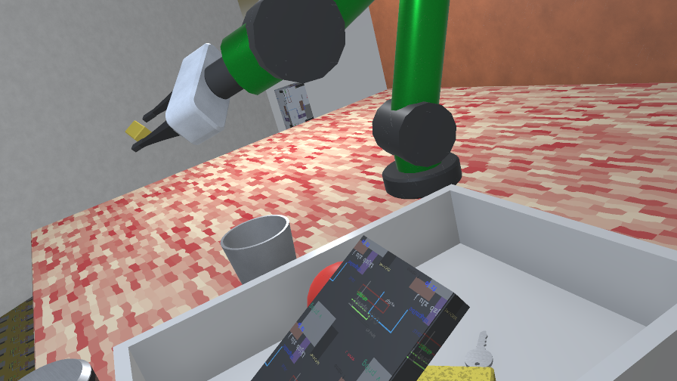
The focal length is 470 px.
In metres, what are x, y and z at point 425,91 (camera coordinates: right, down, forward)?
(0.130, -0.148, 0.714)

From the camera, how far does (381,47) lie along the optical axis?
1.629 metres

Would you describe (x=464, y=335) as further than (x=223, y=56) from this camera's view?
No

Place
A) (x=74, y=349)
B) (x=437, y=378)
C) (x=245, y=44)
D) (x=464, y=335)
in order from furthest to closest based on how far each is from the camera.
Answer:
(x=74, y=349) → (x=245, y=44) → (x=464, y=335) → (x=437, y=378)

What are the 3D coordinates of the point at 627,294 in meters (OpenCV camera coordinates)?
(0.239, 0.086, 0.392)

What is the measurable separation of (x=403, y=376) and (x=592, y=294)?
0.714 ft

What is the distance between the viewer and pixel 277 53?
0.486 meters

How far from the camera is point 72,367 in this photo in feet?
1.087

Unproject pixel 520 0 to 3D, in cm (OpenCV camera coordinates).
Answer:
(43.7, -45.7, 114.1)

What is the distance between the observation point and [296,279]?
0.490 meters

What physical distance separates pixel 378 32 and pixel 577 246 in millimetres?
1330

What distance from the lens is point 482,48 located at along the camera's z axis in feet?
4.221

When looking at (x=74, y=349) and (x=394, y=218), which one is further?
(x=74, y=349)

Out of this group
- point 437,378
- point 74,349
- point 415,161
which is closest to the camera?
point 437,378

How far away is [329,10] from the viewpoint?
490 mm

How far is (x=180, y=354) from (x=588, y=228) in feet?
1.273

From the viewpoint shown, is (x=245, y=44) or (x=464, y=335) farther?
(x=245, y=44)

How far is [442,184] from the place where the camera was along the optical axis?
73.4 cm

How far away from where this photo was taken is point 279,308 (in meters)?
0.488

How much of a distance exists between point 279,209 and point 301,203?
0.042 metres

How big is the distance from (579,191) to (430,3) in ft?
1.094

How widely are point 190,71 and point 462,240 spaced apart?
388 millimetres

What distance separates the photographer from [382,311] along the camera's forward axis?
35.1cm
